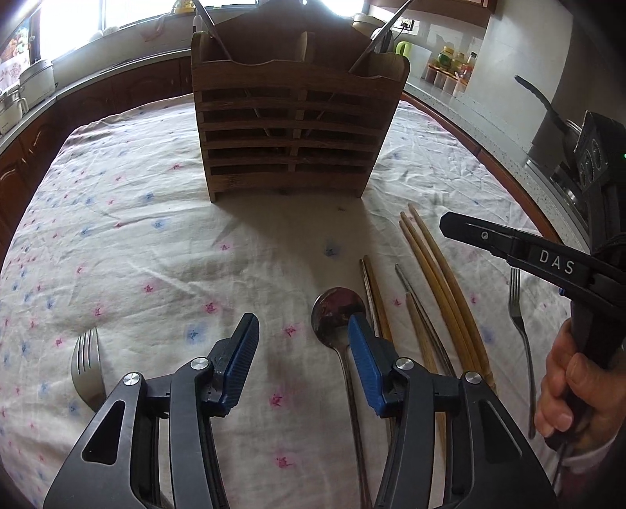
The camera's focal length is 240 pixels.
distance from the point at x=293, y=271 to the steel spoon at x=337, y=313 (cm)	4.5
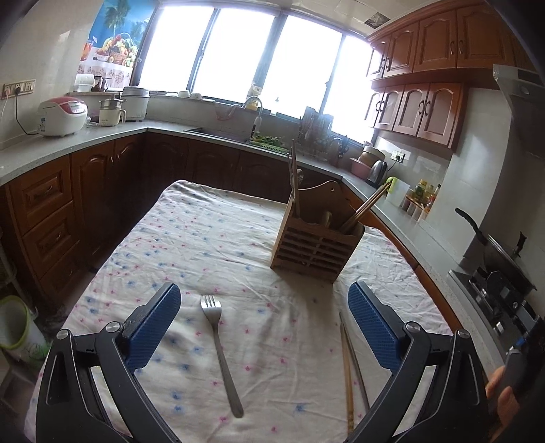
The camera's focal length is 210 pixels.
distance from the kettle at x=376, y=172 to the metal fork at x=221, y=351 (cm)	159.6
